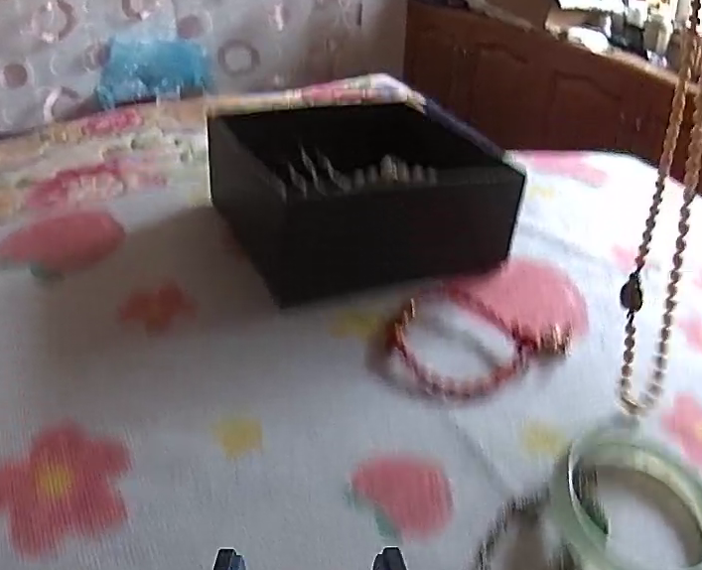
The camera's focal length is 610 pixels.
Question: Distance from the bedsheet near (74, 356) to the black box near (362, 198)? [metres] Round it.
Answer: 0.14 m

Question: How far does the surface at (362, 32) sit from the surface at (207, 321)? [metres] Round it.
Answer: 2.19 m

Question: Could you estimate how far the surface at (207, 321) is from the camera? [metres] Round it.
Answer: 0.26 m

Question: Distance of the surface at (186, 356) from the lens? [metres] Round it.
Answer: 0.24 m

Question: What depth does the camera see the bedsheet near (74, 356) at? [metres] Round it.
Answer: 0.24 m

